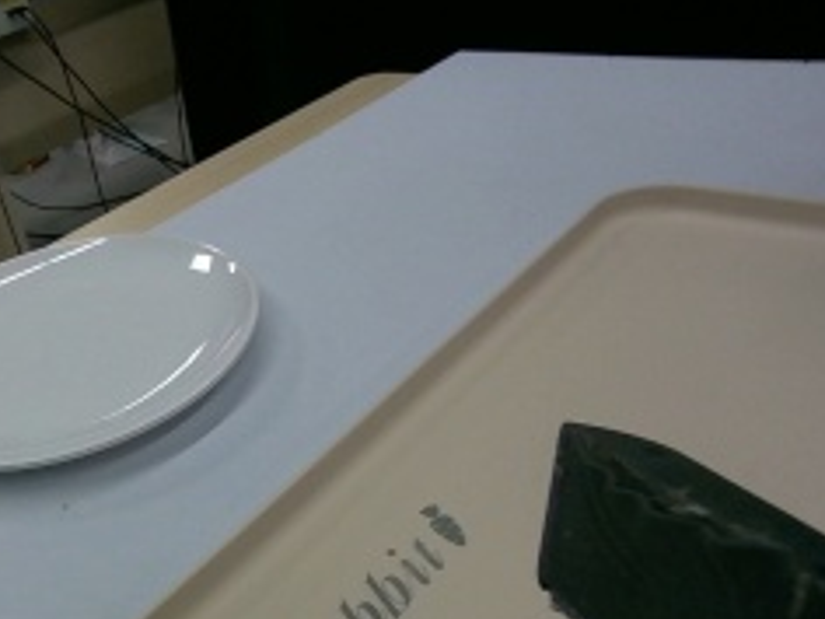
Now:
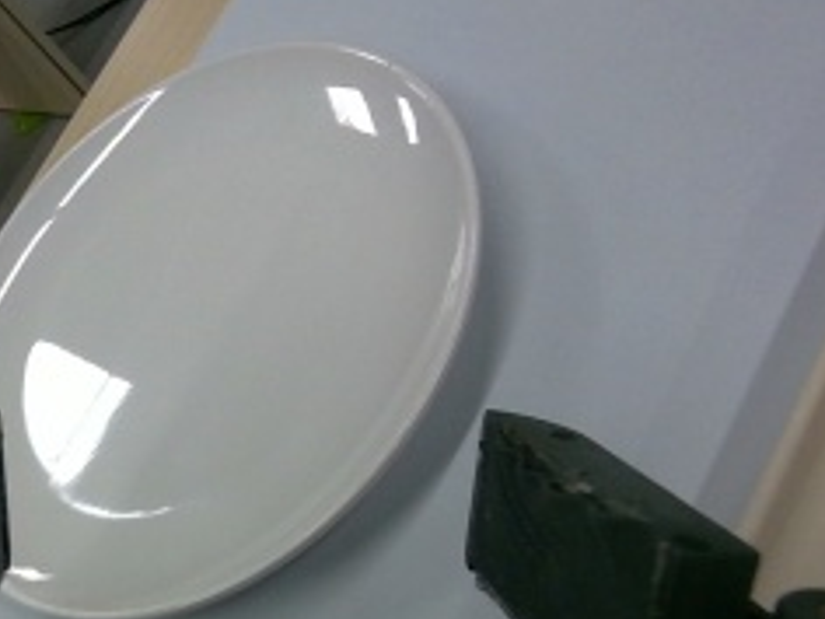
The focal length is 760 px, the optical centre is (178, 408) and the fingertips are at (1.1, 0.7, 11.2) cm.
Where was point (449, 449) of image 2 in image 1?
[195, 437]
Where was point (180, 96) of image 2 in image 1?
[114, 247]
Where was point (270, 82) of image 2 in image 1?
[167, 250]
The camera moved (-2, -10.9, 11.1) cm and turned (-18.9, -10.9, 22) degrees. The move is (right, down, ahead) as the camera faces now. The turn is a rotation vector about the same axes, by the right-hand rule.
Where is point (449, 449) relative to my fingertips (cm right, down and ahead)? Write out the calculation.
In image 1: (195, 437)
Lens distortion: small
Corrected for the turn = (195, 437) rotated by (18.9, 10.9, -22) degrees = (304, 145)
Parallax in y = 145 - 449 = -304 px
Pixels from centre = 145 - 408 = -263 px
Depth = (focal length * move down - pixels from centre * move ahead) / parallax = (760 * (-10.9) - (-263) * 11.1) / (-304) = (-8284 - (-2919.3)) / (-304) = -5364.7 / (-304) = 17.6 cm
Right of the camera = (x - centre x) * depth / focal length = (449 - 178) * 17.6 / 760 = 6.3 cm
Down from the camera = (y - centre y) * depth / focal length = (449 - 408) * 17.6 / 760 = 0.9 cm
From the fingertips = (right, down, depth) - fingertips = (6.3, 0.9, 17.6) - (1.1, 0.7, 11.2) = (5.2, 0.2, 6.4) cm
Is that point where the fingertips would close? no
